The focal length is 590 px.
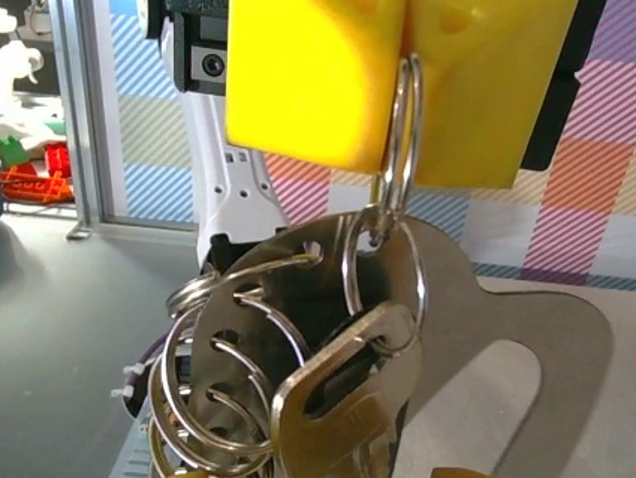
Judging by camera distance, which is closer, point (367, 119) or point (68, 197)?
point (367, 119)

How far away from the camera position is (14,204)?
0.78 meters

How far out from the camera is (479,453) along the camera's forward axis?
0.46 m

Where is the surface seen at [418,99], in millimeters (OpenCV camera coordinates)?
(11, -16, 68)

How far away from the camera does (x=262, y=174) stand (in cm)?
44.5

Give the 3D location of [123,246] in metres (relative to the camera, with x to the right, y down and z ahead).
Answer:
(-0.234, 0.010, 0.706)

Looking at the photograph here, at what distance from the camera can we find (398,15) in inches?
2.89

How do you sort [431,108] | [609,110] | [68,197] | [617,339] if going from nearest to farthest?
[431,108] < [617,339] < [609,110] < [68,197]

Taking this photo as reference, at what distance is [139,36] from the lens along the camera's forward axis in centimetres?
66.8

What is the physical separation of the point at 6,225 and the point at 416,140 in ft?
2.51

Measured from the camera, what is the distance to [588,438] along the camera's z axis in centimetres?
48.0

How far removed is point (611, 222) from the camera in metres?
0.74

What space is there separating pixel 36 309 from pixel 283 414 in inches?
21.15

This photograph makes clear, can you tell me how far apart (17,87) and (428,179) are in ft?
4.02

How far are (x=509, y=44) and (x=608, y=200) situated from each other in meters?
0.73

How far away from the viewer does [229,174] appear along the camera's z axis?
0.43m

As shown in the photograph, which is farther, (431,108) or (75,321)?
(75,321)
